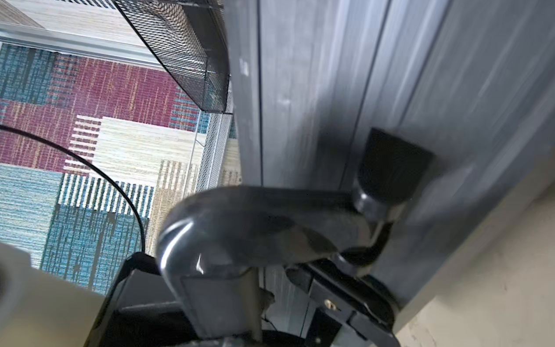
Operator: I'd like the distance from the camera to the latch near [347, 311].
Robot: ~11.7 cm
Operator: Need depth of the spot at [185, 193] from the camera.
Robot: ~75.7 cm
Operator: Tell me how far it is between the latch near [347, 311] and the spot at [185, 193].
Robot: ~68.5 cm
Operator: By what amount is the spot at [34, 81] deeper than the spot at [550, 111]?
Robot: ~77.0 cm
